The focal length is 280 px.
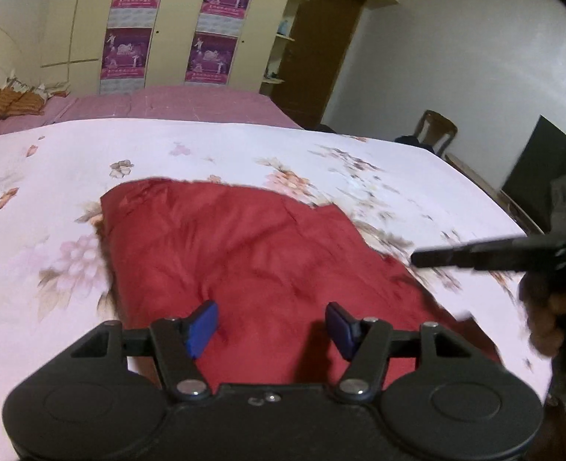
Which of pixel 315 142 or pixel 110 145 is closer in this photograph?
pixel 110 145

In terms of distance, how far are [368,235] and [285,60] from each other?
9.923 ft

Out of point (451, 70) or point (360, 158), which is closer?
point (360, 158)

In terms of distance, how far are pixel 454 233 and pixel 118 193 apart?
0.610m

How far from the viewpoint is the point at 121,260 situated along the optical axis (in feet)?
0.625

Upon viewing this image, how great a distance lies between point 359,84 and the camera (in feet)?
9.888

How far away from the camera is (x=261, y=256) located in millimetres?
195

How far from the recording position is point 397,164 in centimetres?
74.7

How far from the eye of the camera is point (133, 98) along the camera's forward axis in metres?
1.377

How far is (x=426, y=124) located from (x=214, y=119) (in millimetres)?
2053

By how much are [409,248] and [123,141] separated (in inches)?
20.20

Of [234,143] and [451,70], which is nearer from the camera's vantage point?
[234,143]

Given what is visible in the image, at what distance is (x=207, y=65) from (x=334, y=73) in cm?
177.7

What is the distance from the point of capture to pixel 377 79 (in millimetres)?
2766

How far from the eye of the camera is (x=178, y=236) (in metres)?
0.197

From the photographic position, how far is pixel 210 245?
7.65 inches

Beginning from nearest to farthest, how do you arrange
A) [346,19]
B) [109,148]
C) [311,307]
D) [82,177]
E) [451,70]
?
[311,307] → [82,177] → [109,148] → [451,70] → [346,19]

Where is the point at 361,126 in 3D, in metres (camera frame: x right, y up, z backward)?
(0.953, 1.266, -3.114)

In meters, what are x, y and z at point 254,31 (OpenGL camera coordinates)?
(-0.237, 1.770, -2.000)

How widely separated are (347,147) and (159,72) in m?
2.026

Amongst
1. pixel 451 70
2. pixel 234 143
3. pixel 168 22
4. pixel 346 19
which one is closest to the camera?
pixel 234 143

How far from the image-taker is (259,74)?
2332 mm

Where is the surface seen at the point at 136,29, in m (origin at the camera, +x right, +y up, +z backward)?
(-1.138, 1.613, -1.542)
